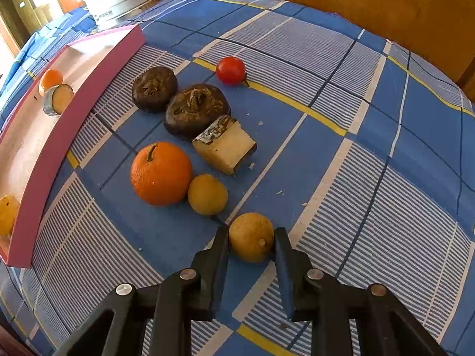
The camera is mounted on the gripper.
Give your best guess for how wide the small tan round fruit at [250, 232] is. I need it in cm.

My estimate is 2.4cm.

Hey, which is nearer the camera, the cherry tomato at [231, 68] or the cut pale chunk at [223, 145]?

The cut pale chunk.

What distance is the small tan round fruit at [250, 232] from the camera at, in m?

0.108m from the camera.

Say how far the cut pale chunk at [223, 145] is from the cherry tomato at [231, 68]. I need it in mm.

I'd say 84mm.

